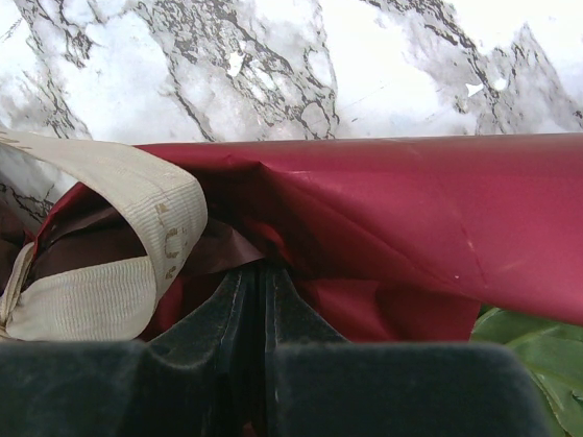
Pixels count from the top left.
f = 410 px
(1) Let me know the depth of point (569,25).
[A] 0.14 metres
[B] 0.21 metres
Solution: A
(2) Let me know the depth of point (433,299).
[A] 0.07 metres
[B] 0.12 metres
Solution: B
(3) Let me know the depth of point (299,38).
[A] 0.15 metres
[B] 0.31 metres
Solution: A
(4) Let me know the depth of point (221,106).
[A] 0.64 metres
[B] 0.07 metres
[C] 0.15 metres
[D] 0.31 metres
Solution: C
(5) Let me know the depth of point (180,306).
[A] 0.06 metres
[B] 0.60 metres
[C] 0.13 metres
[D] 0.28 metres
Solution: C
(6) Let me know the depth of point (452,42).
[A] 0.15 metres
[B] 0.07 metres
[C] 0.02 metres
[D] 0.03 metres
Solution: A
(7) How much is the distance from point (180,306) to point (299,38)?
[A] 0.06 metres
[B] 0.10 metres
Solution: B
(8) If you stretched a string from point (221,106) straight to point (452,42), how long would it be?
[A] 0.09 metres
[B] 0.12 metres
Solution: A
